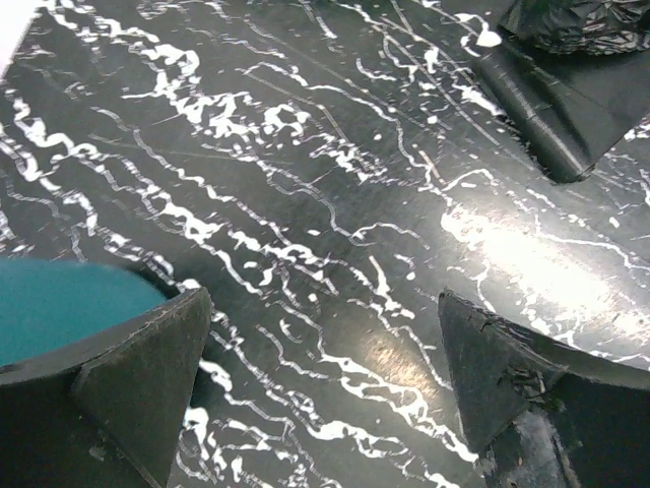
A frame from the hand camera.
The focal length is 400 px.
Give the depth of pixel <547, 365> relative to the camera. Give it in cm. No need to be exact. roughly 8 centimetres
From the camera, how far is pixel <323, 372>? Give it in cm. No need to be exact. roughly 36 centimetres
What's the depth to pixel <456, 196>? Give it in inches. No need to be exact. roughly 13 inches
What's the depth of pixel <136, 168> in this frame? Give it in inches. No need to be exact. roughly 16 inches
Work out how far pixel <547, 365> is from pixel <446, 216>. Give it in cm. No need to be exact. roughly 27 centimetres
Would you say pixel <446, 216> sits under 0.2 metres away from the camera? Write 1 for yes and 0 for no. 0
